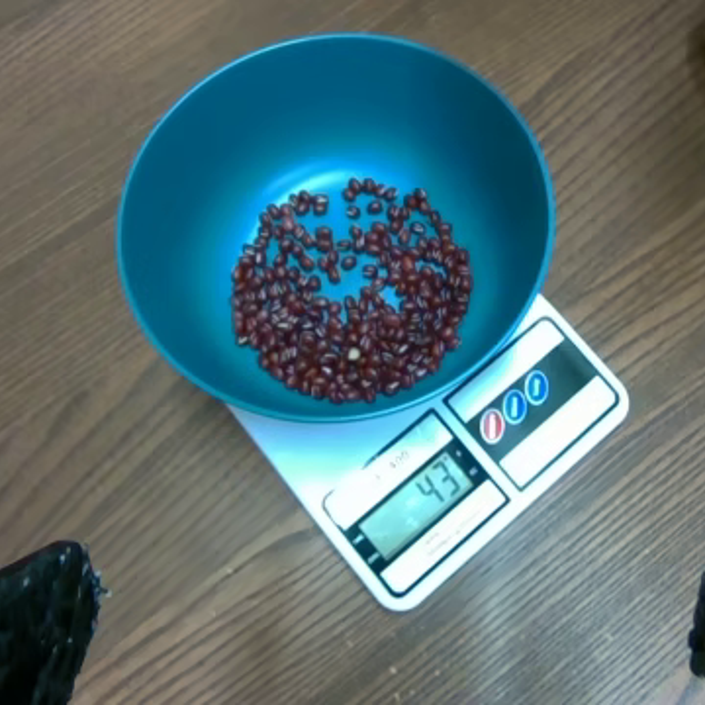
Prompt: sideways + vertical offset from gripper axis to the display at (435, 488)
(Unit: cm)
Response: Right: 1.4 cm / down: 11.2 cm

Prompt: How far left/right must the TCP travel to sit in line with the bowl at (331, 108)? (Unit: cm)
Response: Left: 3.5 cm

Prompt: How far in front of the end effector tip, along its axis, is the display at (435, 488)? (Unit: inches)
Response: 6.5 in

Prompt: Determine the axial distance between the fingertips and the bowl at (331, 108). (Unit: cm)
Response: 24.5 cm

